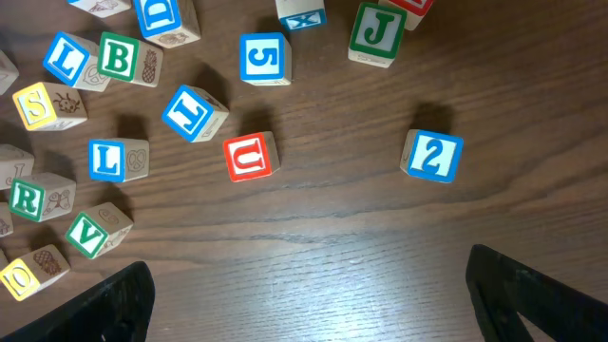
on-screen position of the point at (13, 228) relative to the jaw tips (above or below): Above
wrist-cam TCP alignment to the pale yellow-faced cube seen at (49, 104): Left: 7 in, then up: 1 in
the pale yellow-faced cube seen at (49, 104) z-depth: 9 in
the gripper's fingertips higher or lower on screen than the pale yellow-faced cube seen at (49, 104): Lower
